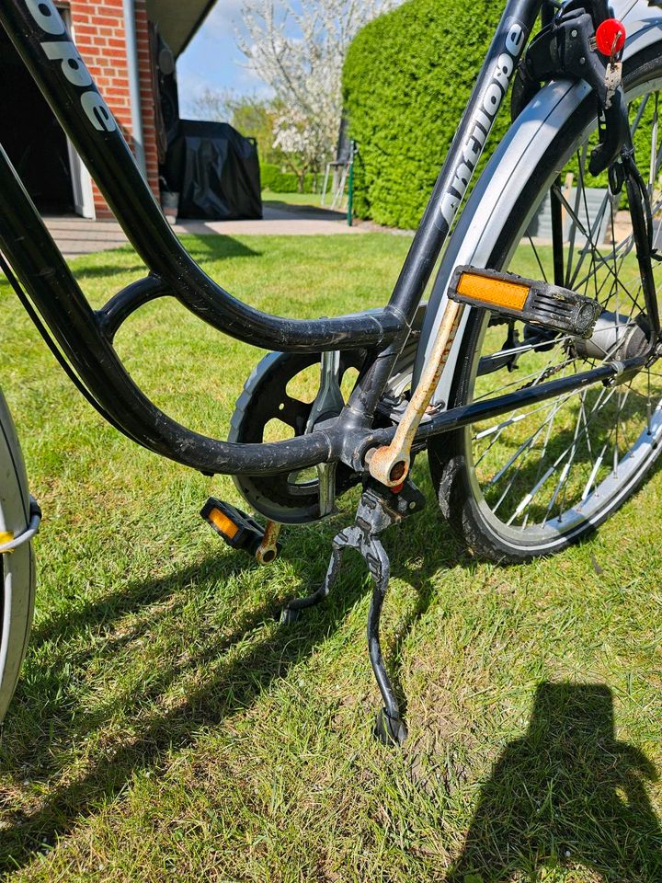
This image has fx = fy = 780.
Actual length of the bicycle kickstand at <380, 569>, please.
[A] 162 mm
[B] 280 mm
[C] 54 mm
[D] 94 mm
[B] 280 mm
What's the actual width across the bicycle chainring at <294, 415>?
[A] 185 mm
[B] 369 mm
[A] 185 mm
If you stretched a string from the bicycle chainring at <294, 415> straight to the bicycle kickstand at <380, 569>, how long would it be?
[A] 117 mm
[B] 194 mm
[B] 194 mm
